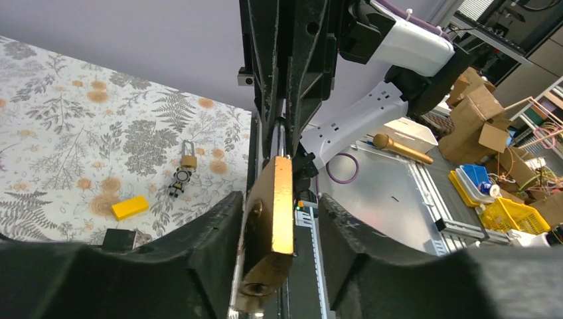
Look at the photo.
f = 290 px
Tell me the distance from the viewpoint to pixel (455, 97). Use m. Just the number.
3.43
Pixel (503, 216) further away than pixel (204, 300)?
yes
From where this photo was taken, how far away is pixel (299, 210) in m? Just the number.
0.62
From where this photo was taken, how far away is pixel (533, 217) in m? Just the number.
2.39
